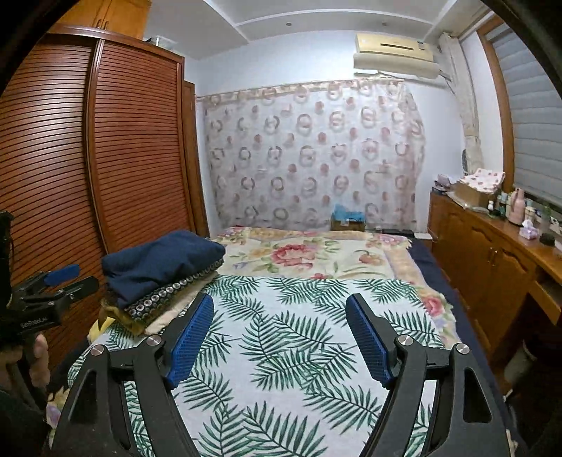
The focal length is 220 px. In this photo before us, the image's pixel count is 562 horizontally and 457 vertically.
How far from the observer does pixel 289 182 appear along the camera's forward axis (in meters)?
2.081

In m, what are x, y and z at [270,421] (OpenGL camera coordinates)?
(-0.013, -0.221, -0.200)

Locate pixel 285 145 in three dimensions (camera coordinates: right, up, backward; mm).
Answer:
(38, 904, -1959)

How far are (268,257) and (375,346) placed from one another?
1.155 m

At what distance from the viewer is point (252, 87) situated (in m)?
1.795

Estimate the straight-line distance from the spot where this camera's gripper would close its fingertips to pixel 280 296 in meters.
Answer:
0.325

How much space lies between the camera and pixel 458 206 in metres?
1.281

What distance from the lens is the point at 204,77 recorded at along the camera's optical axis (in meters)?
1.827

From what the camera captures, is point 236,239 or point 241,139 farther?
point 241,139

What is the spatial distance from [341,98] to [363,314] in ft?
7.020

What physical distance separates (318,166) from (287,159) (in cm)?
30.6

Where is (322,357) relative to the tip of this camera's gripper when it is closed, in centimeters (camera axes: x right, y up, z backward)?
(6.1, -13.9, -16.3)

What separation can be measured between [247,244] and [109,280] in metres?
1.054

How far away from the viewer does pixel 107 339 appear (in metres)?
0.310

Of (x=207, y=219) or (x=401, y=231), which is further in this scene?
(x=207, y=219)

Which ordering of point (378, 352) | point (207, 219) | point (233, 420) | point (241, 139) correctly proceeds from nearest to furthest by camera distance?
point (378, 352), point (233, 420), point (241, 139), point (207, 219)

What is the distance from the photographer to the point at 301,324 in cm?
36.5

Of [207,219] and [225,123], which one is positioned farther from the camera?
[207,219]

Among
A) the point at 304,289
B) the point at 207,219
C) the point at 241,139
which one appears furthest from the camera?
the point at 207,219

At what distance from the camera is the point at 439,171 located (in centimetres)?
166.9

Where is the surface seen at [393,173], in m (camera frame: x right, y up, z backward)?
(1.055, 0.626, -1.799)

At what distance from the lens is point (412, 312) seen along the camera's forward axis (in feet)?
1.137

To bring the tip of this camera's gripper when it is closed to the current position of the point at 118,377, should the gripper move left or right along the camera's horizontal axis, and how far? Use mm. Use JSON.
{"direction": "left", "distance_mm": 70}

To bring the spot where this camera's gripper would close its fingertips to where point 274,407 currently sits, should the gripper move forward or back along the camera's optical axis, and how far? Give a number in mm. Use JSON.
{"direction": "forward", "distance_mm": 91}

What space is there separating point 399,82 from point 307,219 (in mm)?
1707

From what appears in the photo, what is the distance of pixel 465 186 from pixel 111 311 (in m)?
2.076

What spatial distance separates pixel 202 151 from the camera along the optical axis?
2.123m
